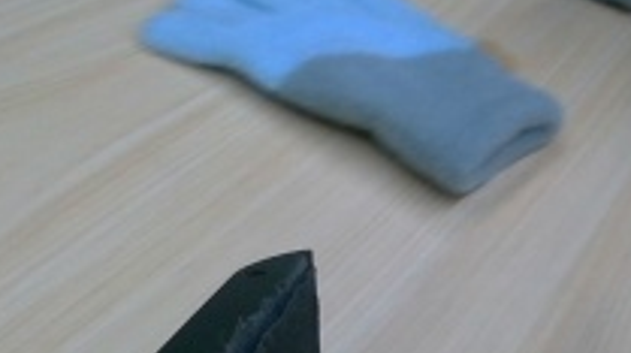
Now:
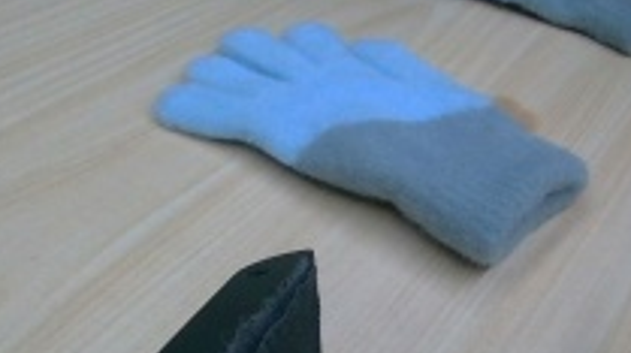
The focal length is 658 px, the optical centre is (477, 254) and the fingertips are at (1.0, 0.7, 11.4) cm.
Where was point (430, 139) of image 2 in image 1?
[411, 73]
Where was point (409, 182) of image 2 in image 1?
[387, 111]
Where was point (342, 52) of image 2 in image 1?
out of view
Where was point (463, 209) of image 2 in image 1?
[438, 138]
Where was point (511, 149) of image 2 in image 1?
[491, 87]
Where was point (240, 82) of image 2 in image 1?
[226, 12]
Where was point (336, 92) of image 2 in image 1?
[321, 25]
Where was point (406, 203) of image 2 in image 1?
[383, 131]
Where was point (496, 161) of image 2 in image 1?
[475, 97]
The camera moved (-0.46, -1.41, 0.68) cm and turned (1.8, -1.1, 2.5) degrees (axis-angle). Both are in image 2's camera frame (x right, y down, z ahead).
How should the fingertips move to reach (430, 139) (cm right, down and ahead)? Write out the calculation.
Same point in image 1: (411, 73)
Lens distortion: small
Corrected for the turn = (411, 73) rotated by (-1.8, 1.1, -2.5) degrees = (417, 98)
Shift in y = 98 − 139 = -41 px
Pixels from centre = 98 − 254 = -156 px
Depth = (focal length × move down − pixels from centre × move ahead) / shift = (658 × (-1.41) − (-156) × 0.68) / (-41) = (-927.78 − (-106.08)) / (-41) = -821.7 / (-41) = 20.0 cm
Right of the camera = (x − centre x) × depth / focal length = (430 − 477) × 20.0 / 658 = -1.4 cm
Down from the camera = (y − centre y) × depth / focal length = (139 − 254) × 20.0 / 658 = -3.5 cm
Offset = (right, down, depth) − fingertips = (-1.4, -3.5, 20.0) − (1.0, 0.7, 11.4) = (-2.4, -4.2, 8.6) cm
Is that point where the fingertips would close? no
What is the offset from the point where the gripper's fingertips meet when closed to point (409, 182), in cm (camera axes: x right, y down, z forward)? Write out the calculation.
Same point in image 1: (387, 111)
Lens distortion: small
Corrected for the turn = (387, 111) rotated by (-1.8, 1.1, -2.5) degrees = (395, 137)
Shift in y = 137 − 182 = -45 px
Pixels from centre = 137 − 254 = -117 px
Depth = (focal length × move down − pixels from centre × move ahead) / shift = (658 × (-1.41) − (-117) × 0.68) / (-45) = (-927.78 − (-79.56)) / (-45) = -848.22 / (-45) = 18.8 cm
Right of the camera = (x − centre x) × depth / focal length = (409 − 477) × 18.8 / 658 = -1.9 cm
Down from the camera = (y − centre y) × depth / focal length = (182 − 254) × 18.8 / 658 = -2.1 cm
Offset = (right, down, depth) − fingertips = (-1.9, -2.1, 18.8) − (1.0, 0.7, 11.4) = (-2.9, -2.8, 7.4) cm
Is that point where the fingertips would close? no
